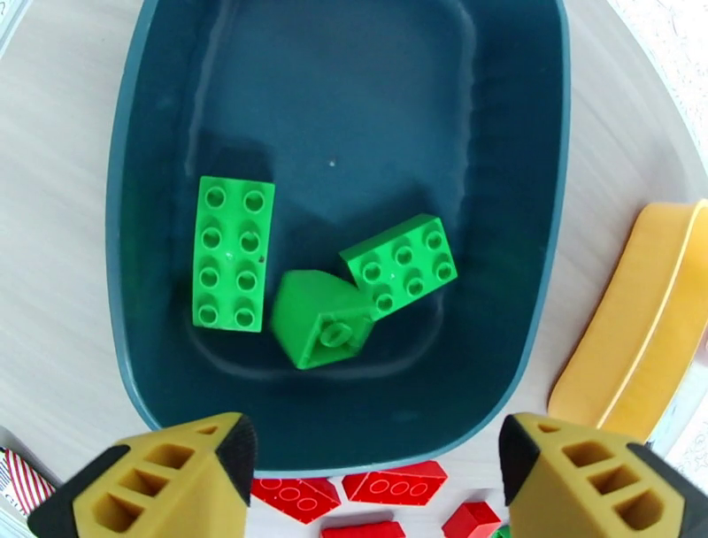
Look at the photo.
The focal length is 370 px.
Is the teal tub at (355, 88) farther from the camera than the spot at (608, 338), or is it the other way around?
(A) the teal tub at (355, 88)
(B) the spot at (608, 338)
(B) the spot at (608, 338)
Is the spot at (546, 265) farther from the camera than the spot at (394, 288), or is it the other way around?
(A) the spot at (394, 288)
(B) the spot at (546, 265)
(A) the spot at (394, 288)
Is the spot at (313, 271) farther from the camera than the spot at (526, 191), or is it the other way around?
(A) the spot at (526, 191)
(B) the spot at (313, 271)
(B) the spot at (313, 271)
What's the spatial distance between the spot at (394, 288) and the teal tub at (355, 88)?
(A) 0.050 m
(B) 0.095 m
(B) 0.095 m
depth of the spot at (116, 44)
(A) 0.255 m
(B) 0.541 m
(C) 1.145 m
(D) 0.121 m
(D) 0.121 m
